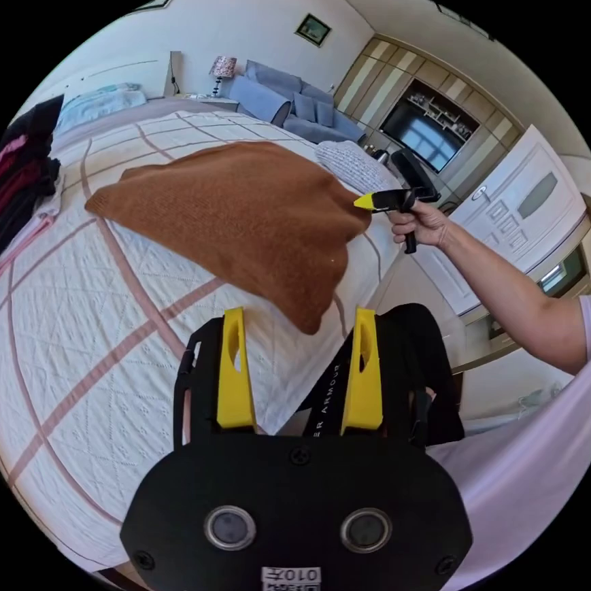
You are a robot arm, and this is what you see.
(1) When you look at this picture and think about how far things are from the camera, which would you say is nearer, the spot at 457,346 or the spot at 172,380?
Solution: spot at 172,380
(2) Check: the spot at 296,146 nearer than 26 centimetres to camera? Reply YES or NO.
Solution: NO
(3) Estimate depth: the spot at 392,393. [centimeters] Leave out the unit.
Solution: 6.7
